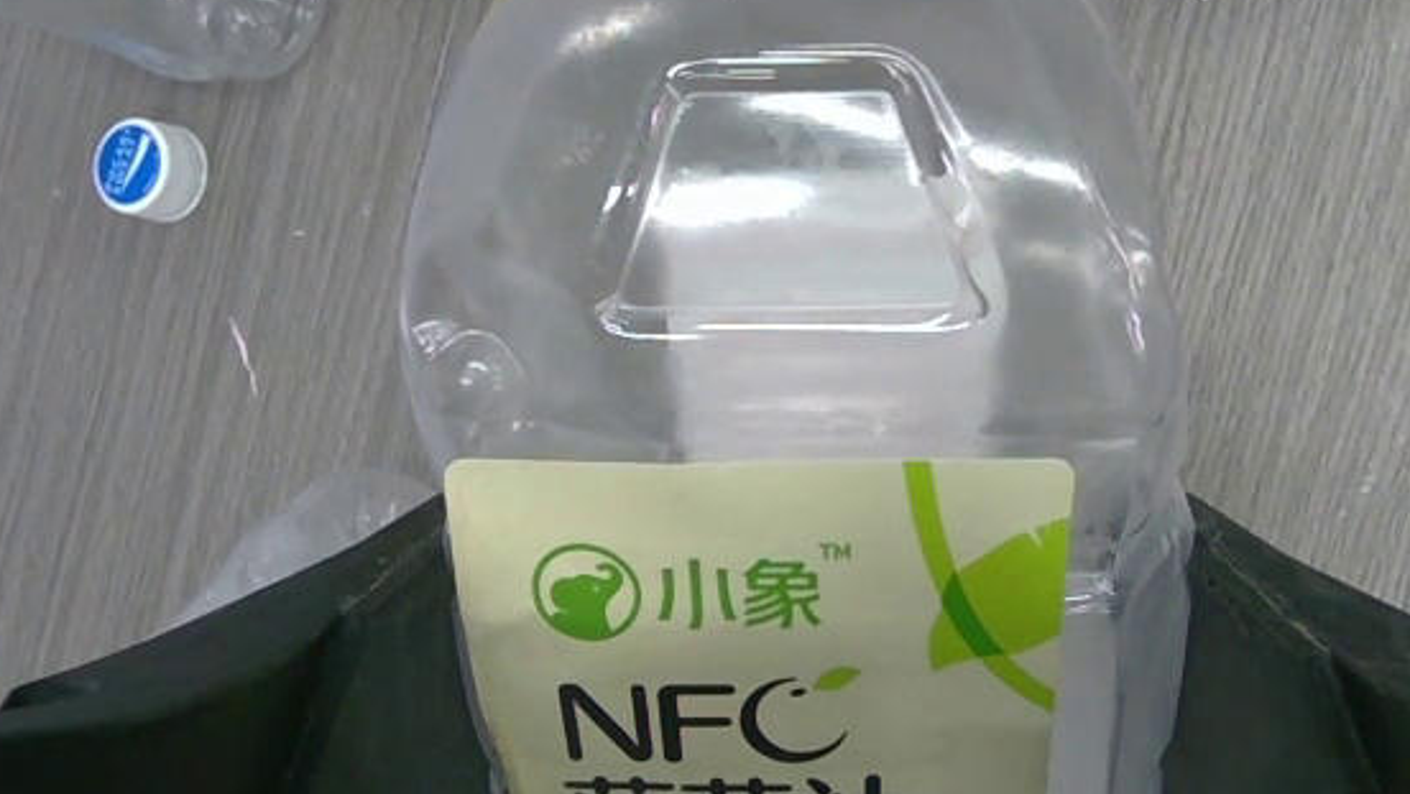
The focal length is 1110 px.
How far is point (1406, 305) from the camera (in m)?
0.251
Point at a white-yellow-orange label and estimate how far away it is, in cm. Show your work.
Pixel: (762, 631)
Edge pixels: (484, 712), (1051, 712)
Apparent span = 1051 - 484 = 567 px
Physical span ≈ 4.9 cm
Depth = focal length * physical span / apparent span = 1110 * 4.9 / 567 = 9.6 cm
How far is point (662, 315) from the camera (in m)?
0.086
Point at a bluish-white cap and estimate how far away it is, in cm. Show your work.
Pixel: (151, 159)
Edge pixels: (95, 169), (205, 169)
Apparent span = 205 - 95 = 110 px
Physical span ≈ 3.2 cm
Depth = focal length * physical span / apparent span = 1110 * 3.2 / 110 = 32.3 cm
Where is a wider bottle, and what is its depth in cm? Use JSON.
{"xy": [790, 330], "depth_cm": 8.5}
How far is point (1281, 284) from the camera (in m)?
0.259
